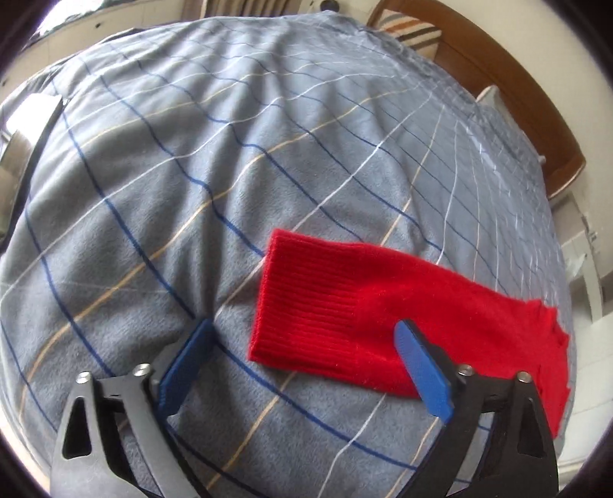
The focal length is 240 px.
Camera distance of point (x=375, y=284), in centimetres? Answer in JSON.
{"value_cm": 12.9}
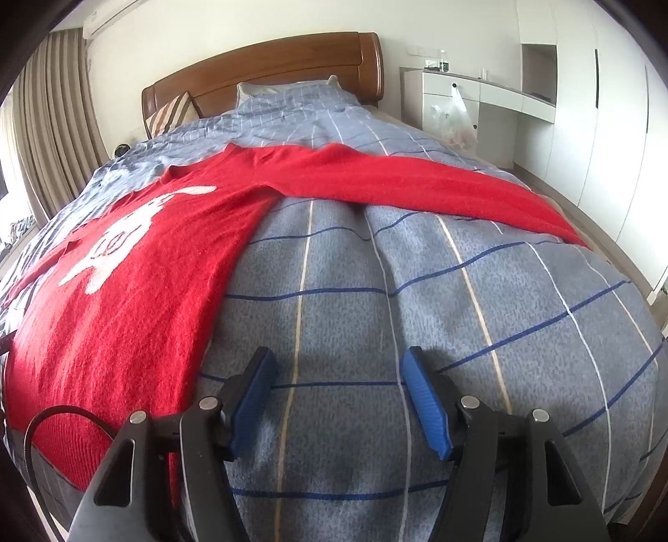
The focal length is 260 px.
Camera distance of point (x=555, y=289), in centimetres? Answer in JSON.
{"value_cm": 10.1}
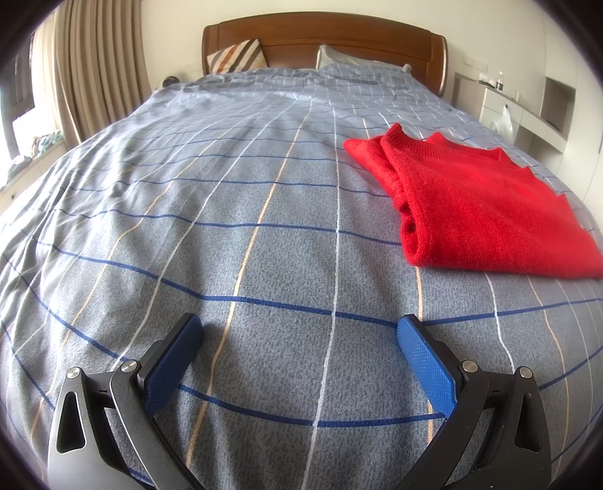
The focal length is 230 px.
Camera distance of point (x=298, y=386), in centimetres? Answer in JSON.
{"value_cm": 7.5}
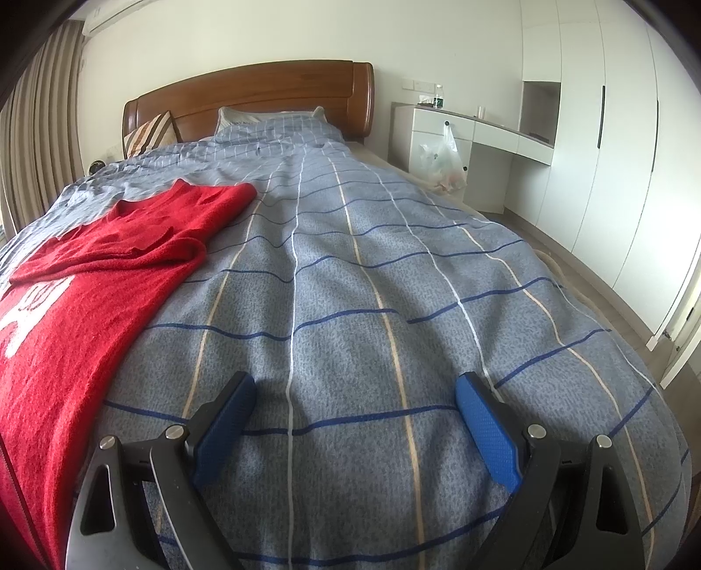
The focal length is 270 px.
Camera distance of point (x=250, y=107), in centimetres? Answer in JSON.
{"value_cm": 126.5}
